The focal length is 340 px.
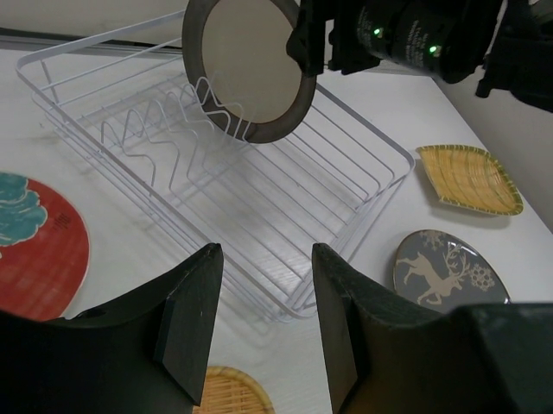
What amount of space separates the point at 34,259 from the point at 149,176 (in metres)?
0.168

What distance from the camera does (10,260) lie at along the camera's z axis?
0.338 metres

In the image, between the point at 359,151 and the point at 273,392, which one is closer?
the point at 273,392

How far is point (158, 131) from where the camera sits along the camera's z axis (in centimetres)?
50.6

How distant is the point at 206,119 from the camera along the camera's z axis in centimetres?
54.9

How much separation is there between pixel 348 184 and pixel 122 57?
0.438 metres

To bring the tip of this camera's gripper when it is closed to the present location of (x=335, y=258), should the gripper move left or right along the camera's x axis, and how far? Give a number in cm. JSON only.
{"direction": "right", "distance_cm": 2.6}

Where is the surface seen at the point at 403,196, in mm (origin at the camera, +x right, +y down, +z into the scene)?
(222, -28, 603)

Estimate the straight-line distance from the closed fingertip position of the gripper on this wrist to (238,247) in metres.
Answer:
0.301

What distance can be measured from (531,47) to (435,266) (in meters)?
0.389

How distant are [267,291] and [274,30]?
32.0cm

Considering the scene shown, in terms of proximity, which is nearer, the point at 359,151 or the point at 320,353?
the point at 320,353

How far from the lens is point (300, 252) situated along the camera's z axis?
0.471 meters

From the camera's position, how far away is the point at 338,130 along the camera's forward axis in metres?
0.641

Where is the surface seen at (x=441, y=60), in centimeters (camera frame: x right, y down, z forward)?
(11.2, -10.5, 23.2)

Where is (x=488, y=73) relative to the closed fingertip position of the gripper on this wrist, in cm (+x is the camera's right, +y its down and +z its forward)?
(14.1, -10.5, 6.6)

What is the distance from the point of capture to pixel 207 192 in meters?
0.475

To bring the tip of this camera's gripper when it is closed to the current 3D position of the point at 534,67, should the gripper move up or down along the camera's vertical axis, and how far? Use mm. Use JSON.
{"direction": "up", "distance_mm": 104}

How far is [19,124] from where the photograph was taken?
1.419 ft

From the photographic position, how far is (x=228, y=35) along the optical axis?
0.464m

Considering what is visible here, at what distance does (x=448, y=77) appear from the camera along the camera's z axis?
0.778 ft

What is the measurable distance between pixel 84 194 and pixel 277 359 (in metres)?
0.307

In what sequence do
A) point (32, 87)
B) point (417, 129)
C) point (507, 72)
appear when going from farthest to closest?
point (417, 129)
point (32, 87)
point (507, 72)

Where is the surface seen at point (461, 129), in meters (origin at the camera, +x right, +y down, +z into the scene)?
(0.437, -0.196, 0.802)

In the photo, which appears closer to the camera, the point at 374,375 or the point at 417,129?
the point at 374,375

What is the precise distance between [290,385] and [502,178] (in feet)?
1.977

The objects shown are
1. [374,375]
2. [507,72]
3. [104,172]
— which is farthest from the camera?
[104,172]
